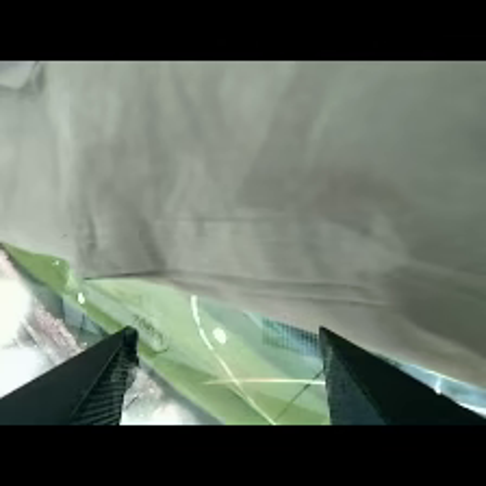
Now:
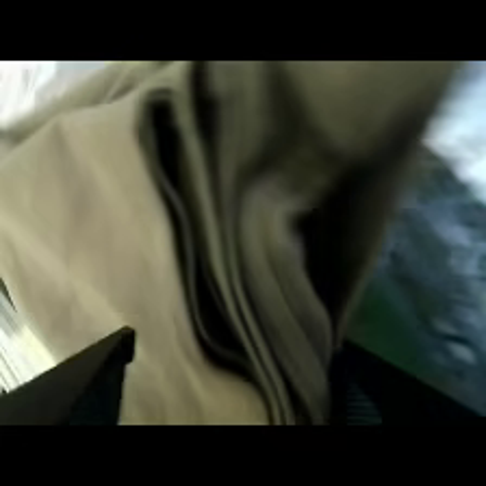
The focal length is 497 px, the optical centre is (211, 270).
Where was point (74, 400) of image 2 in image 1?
on the gripper
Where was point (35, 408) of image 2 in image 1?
on the gripper
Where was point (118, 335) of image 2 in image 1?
on the gripper
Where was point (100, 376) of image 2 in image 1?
on the gripper
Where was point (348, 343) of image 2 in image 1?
on the gripper
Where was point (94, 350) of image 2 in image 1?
on the gripper
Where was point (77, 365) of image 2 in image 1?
on the gripper
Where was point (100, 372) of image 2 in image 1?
on the gripper
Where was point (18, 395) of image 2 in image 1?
on the gripper
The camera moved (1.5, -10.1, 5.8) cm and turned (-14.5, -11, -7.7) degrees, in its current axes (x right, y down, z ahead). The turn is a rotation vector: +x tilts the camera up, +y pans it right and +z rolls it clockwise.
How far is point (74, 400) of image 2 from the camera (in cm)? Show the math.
Same point in image 1: it moves with the camera, so can't triangulate
Depth ≈ 11.7 cm
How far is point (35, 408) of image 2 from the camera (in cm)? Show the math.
Same point in image 1: it moves with the camera, so can't triangulate
Depth ≈ 10.8 cm
